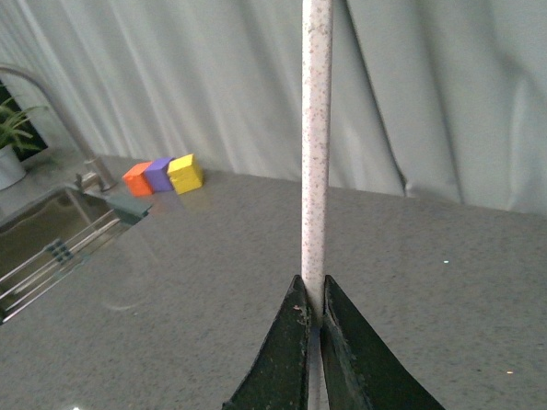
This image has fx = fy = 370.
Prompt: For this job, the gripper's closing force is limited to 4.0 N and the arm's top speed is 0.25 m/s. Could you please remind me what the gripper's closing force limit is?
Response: 4.0 N

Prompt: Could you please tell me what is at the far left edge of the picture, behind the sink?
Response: It is a green plant in a white pot.

Prompt: What depth would a depth sensor at the camera report for the surface at [68, 347]? Report lengths in centimetres.
Response: 53.5 cm

Prompt: For this image, determine the depth of the surface at [243, 199]. Report lengths in centimetres.
Response: 73.7 cm

Prompt: i need the depth for the stick near [314, 135]
Report lengths in centimetres.
Response: 7.9 cm

Prompt: What is the true 3D distance from the stick near [314, 135] to the surface at [43, 294]? Report lengths in centimetres.
Response: 77.1 cm

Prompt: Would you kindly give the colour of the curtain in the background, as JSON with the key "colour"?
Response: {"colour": "light grey"}

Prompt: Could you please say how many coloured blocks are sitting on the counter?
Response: There are three coloured blocks on the counter.

